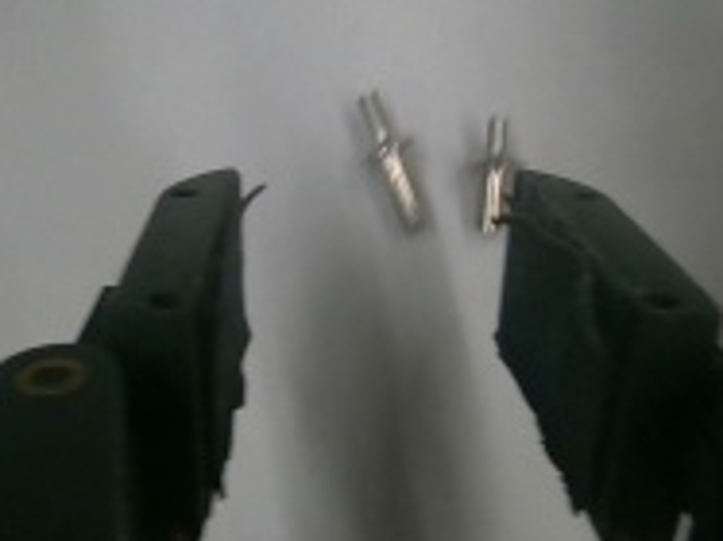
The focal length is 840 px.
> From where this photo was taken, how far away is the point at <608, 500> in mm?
about 82 mm
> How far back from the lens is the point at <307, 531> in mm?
about 131 mm
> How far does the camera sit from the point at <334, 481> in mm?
about 131 mm
